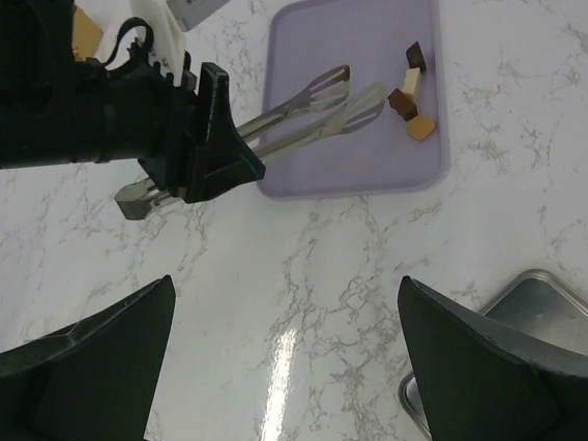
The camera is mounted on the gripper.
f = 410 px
Can you tell if the spot at (x=560, y=229) is closer to the camera than the spot at (x=203, y=235)?
1: Yes 2: No
Answer:
1
Which lies at a shorter distance from the camera: the spot at (x=487, y=433) or the spot at (x=404, y=321)?
1: the spot at (x=487, y=433) 2: the spot at (x=404, y=321)
Answer:
1
Estimate the camera's range to the spot at (x=212, y=104).
1: 19 cm 2: 39 cm 3: 27 cm
Answer:
3
the spot at (x=389, y=240) further than 30 cm from cam
1: No 2: Yes
Answer:
2
